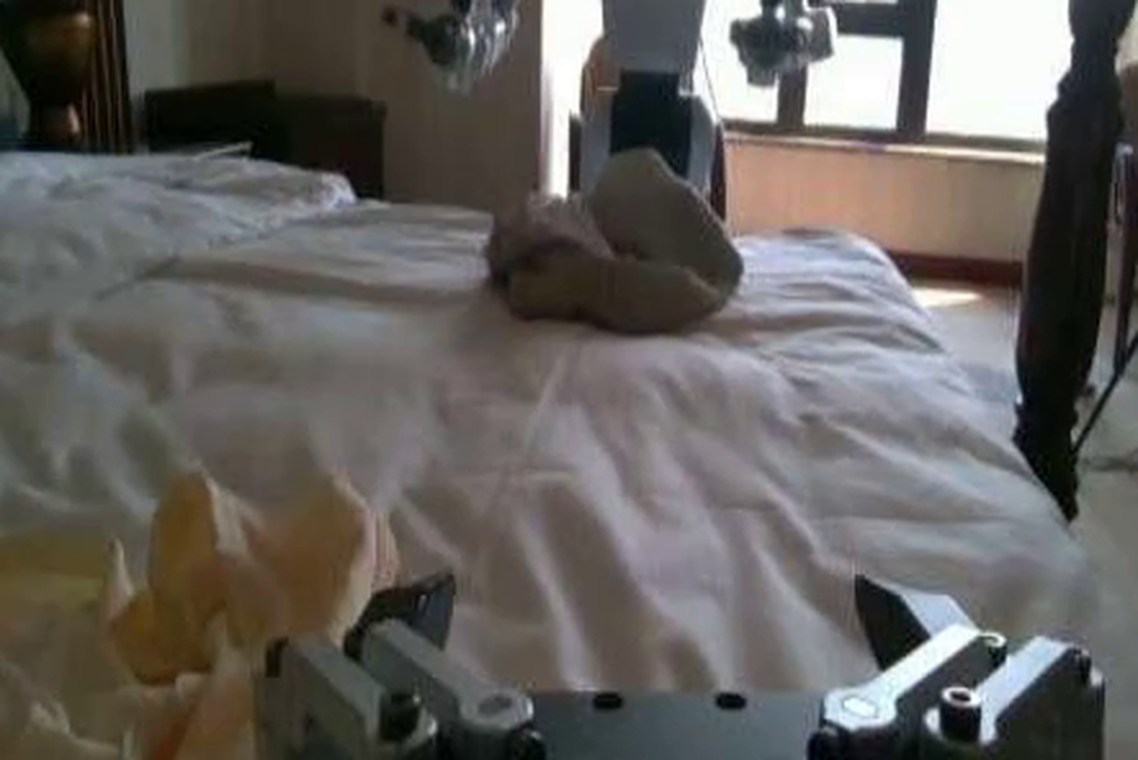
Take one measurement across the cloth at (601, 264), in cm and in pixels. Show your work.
Actual size ~ 28.3 cm
Endpoints: (511, 307), (712, 213)
Size in the image = sqrt((712 - 511)**2 + (307 - 213)**2) = 222 px
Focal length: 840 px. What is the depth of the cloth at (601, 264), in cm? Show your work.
Distance = focal length * actual size / size in the image = 840 * 28.3 / 222 = 107.1 cm
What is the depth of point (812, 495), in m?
0.627
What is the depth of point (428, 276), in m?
1.148
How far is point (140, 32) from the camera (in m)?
2.650
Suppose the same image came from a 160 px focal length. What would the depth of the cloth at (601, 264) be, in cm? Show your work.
Distance = focal length * actual size / size in the image = 160 * 28.3 / 222 = 20.4 cm
